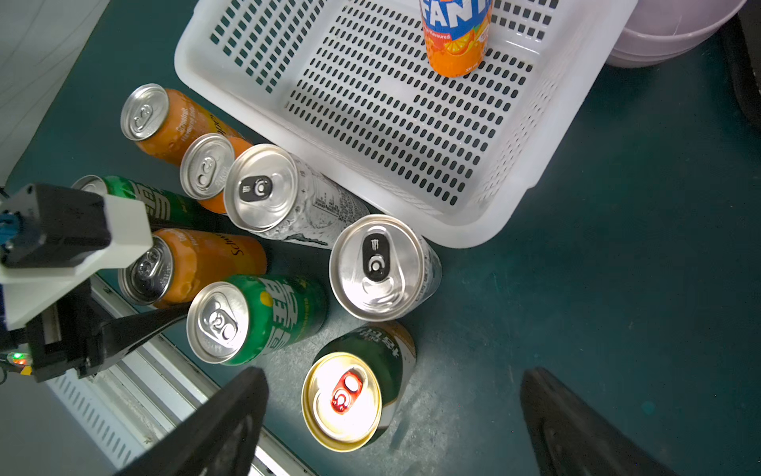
Would a robot that picked up the green Sprite can @ (249,314) and carried it to the white basket @ (318,71) need to move it farther from the camera or closer to the camera?
1) closer 2) farther
2
Which side of the image would the white basket @ (318,71) move toward on its way to the orange Fanta can @ (456,20), the left or the right?
1) left 2) right
2
When the white basket @ (318,71) is moved over to the orange Fanta can @ (456,20), does it end up farther from the camera or closer to it?
1) farther 2) closer
2
To get to the green Sprite can @ (249,314), does the white basket @ (318,71) need to travel up or down in the frame?
1) down 2) up
1
which direction does the orange Fanta can @ (456,20) need to be dragged to reach the green Sprite can @ (249,314), right or left?
1) right 2) left
2
